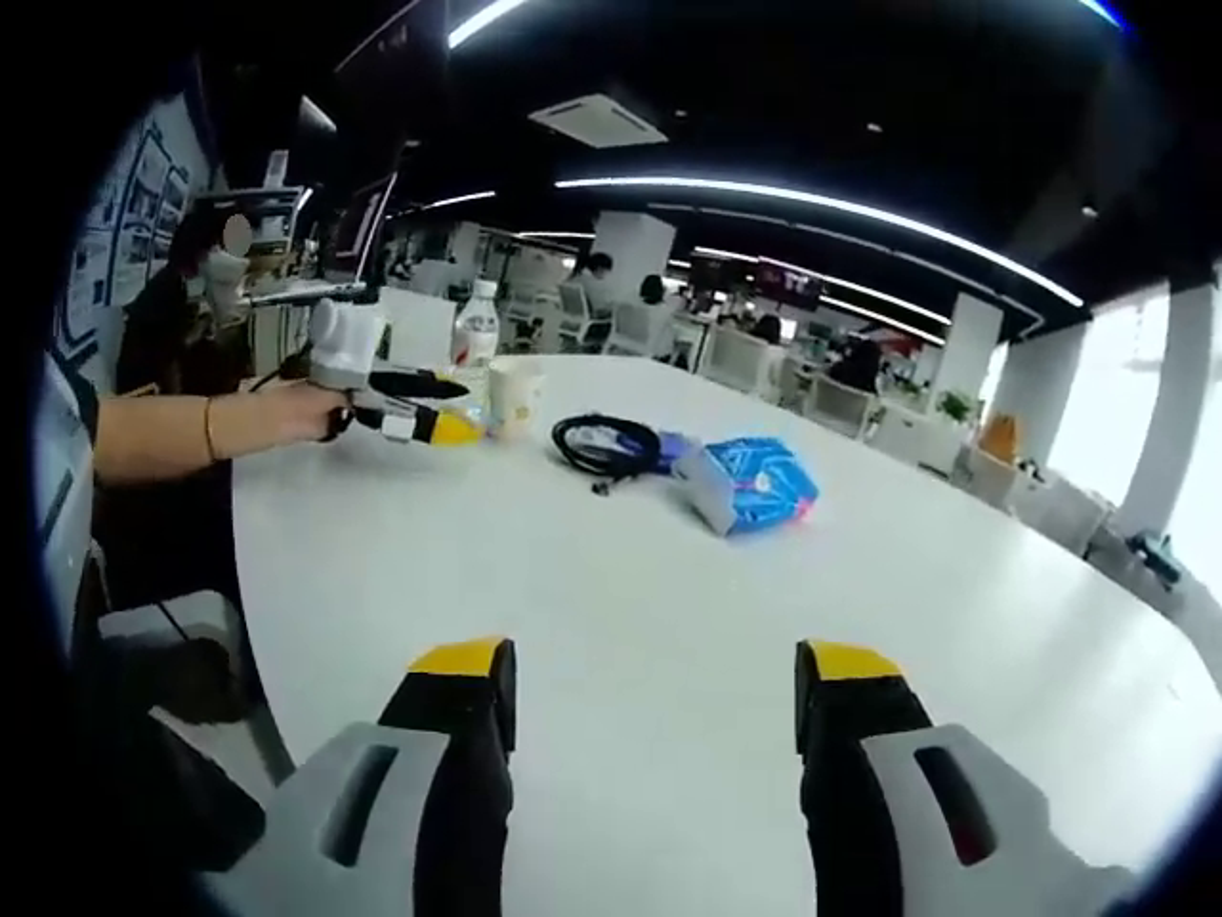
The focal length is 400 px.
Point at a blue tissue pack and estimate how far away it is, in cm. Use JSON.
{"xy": [749, 486], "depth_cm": 39.7}
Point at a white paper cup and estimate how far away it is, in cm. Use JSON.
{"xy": [516, 381], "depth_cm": 43.6}
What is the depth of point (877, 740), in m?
0.053
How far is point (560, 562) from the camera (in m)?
0.297
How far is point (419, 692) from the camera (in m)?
0.068
